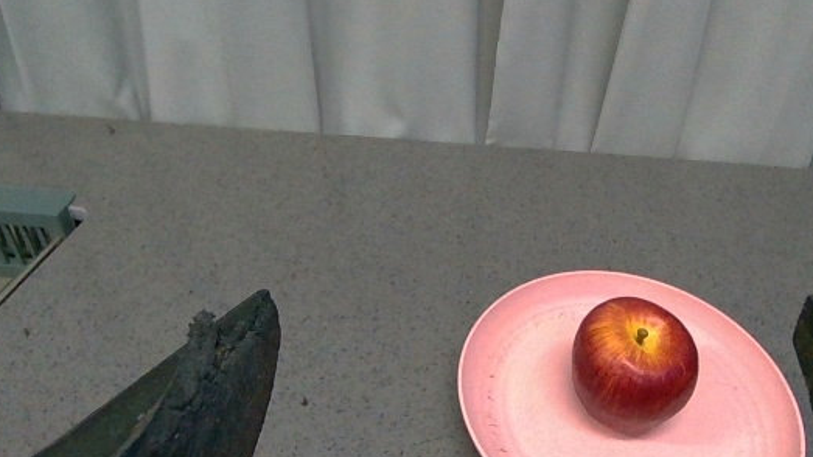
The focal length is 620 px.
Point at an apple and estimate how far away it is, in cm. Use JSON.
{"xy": [636, 366], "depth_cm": 37.4}
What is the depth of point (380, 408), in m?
0.420
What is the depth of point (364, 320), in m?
0.487
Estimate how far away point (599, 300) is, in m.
0.497
